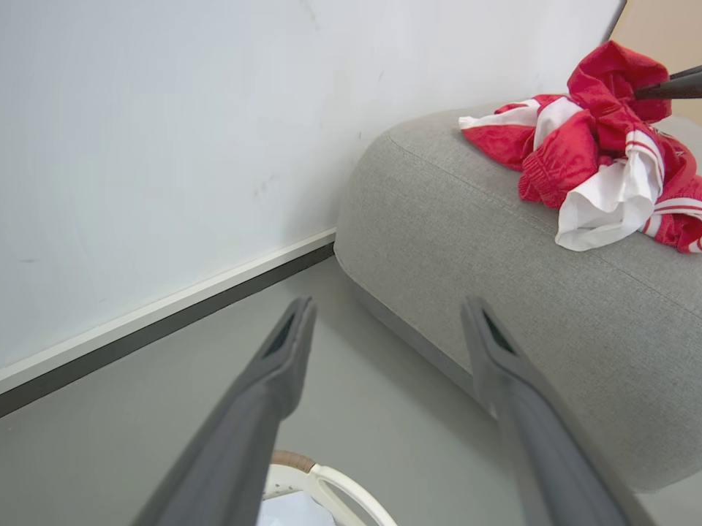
From the camera, how far is the light-grey seat at [570, 307]? Use millimetres. A rough figure will do. Say it as you would aloud.
=> three hundred forty-eight millimetres
Out of the spot at pixel [618, 264] and the spot at pixel [118, 432], which one is the farther away?
=> the spot at pixel [118, 432]
Based on this photo, what's the distance between the spot at pixel [78, 93] and the light-grey seat at [570, 307]? Use millimetres. A rough figure will do. Say it as you would aloud.
=> five hundred four millimetres
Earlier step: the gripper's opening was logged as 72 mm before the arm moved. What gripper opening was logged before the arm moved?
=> The logged gripper opening was 72 mm.
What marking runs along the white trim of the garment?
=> Red stripes
Okay, the spot at pixel [78, 93] versus the spot at pixel [688, 31]: which one's closer to the camera?
=> the spot at pixel [78, 93]
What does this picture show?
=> A red and white garment lies on a grey padded seat beside a pale wall, with open gripper fingers and part of a white basket in the foreground.
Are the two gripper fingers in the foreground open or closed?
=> Open
